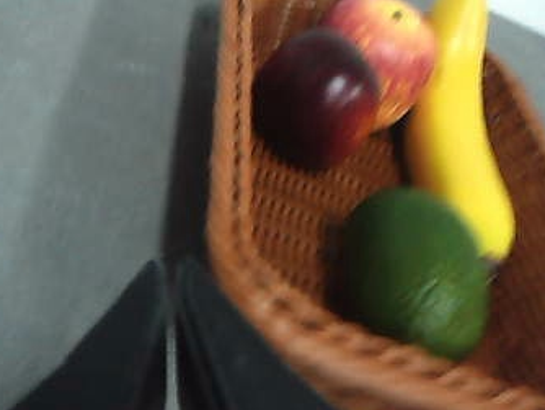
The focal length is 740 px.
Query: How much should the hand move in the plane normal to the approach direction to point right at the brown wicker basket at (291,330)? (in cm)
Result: Right by 3.5 centimeters, down by 7.3 centimeters
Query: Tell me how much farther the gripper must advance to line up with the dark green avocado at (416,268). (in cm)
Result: 13.4 centimeters
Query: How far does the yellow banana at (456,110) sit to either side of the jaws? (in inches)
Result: Right by 6.1 inches
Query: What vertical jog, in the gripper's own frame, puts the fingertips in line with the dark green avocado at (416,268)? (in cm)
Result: Down by 8.4 centimeters
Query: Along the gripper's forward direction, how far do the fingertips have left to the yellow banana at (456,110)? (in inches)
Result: 10.8 inches
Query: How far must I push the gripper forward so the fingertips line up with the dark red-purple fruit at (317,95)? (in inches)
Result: 8.9 inches
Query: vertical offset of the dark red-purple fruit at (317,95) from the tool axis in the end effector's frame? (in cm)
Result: Down by 4.8 centimeters
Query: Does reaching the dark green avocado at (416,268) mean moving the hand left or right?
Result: Right
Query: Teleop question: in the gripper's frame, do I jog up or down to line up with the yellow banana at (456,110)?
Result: Down
